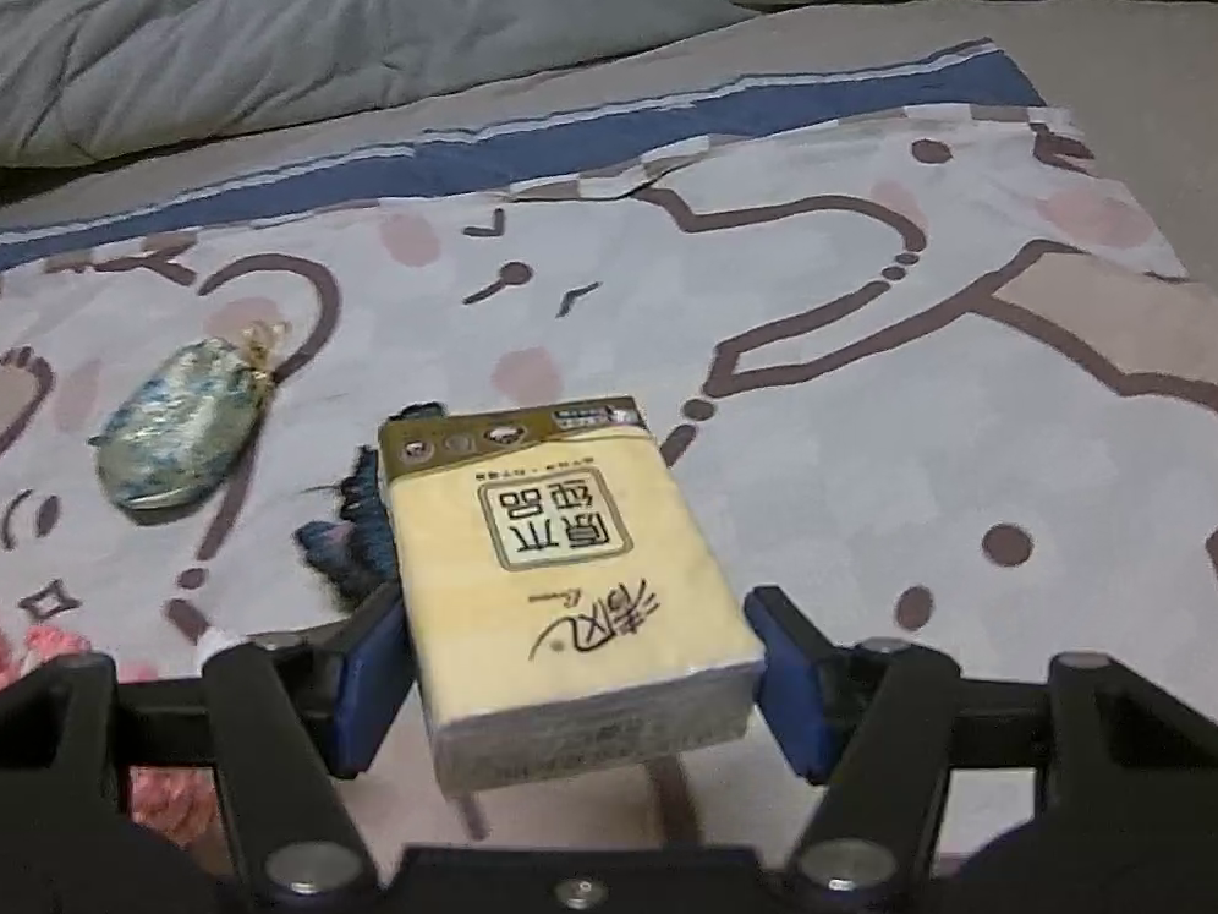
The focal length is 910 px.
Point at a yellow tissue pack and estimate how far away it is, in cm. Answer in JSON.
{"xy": [579, 631], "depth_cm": 11.8}
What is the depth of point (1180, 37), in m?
0.56
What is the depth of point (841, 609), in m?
0.30
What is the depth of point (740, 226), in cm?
45.0
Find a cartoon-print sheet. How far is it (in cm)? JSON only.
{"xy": [938, 394], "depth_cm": 35.5}
